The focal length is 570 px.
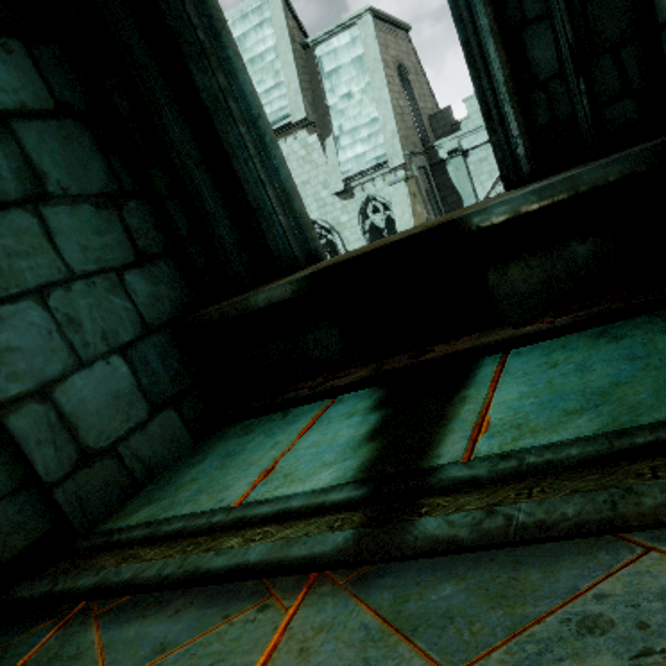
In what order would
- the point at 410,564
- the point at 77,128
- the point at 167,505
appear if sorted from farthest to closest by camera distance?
1. the point at 77,128
2. the point at 167,505
3. the point at 410,564

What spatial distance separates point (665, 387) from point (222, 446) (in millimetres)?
2452

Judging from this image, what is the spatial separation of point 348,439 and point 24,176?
2.20 m

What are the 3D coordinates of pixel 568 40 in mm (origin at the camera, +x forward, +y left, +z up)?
(2820, -1138, 1375)

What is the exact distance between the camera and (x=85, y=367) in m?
3.26

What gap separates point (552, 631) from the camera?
3.69 ft

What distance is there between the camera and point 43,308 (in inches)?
125

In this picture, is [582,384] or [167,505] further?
[167,505]

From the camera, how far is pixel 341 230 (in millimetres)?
28671

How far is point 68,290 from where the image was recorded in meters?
3.35

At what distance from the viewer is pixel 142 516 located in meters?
2.87

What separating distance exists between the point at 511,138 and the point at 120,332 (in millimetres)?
2456

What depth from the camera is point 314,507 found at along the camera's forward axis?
2.14 meters

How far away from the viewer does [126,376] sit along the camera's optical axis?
11.4 feet

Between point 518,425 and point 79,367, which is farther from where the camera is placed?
point 79,367

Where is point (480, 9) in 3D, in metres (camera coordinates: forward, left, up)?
(3.08, -0.77, 1.61)

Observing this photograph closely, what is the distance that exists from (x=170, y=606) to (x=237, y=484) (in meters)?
0.80

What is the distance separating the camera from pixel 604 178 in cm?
260

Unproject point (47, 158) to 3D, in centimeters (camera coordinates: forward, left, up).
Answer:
(353, 151, 90)

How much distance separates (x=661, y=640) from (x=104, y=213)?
11.8ft

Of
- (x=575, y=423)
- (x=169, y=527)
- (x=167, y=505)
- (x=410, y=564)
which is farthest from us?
(x=167, y=505)

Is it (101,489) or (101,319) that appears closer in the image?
(101,489)

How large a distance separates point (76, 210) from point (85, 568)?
1984 mm
